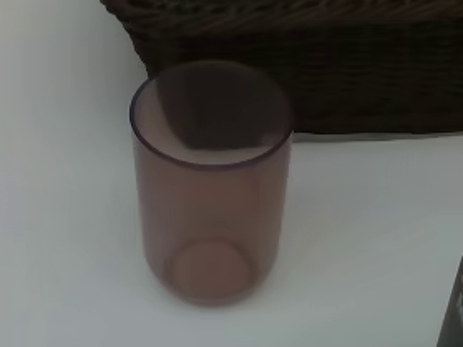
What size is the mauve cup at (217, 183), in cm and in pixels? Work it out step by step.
Actual size ≈ 10.8 cm
Edge pixels: (205, 63), (230, 302)
Apparent size = √((230 - 205)² + (302 - 63)²) = 240 px
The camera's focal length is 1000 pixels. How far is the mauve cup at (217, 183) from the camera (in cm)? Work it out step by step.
Depth = focal length × actual size / apparent size = 1000 × 10.8 / 240 = 45.0 cm
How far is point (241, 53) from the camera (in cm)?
47.6
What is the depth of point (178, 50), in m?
0.470
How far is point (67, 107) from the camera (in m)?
0.557
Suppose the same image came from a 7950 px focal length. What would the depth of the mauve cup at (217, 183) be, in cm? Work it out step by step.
Depth = focal length × actual size / apparent size = 7950 × 10.8 / 240 = 357.8 cm
